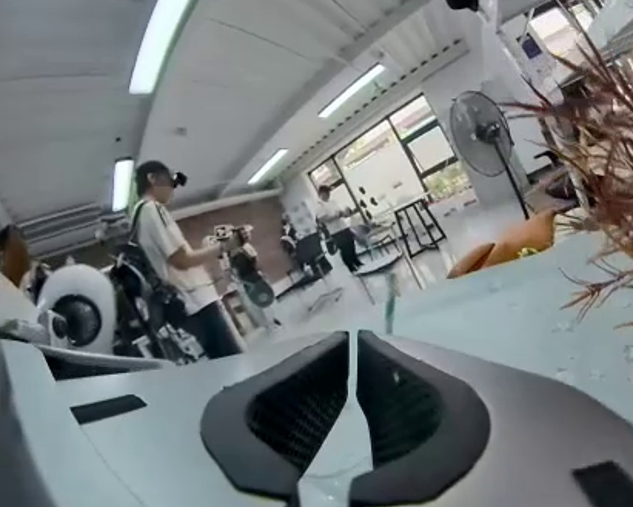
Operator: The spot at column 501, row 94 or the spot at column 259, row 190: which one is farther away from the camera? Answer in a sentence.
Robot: Checking the spot at column 501, row 94 against the spot at column 259, row 190, the farther from the camera turns out to be the spot at column 259, row 190.
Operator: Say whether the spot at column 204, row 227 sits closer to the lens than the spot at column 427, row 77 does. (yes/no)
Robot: no
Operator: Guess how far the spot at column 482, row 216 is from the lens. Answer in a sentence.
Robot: The distance between the lens and the spot at column 482, row 216 is 2.88 m.
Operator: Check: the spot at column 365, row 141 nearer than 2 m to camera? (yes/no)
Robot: no
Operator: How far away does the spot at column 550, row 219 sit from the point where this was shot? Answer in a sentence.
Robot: In this image, the depth of the spot at column 550, row 219 is roughly 0.94 m.
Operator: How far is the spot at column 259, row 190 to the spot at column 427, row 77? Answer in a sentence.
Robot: A straight line from the spot at column 259, row 190 to the spot at column 427, row 77 would be 3.96 m long.
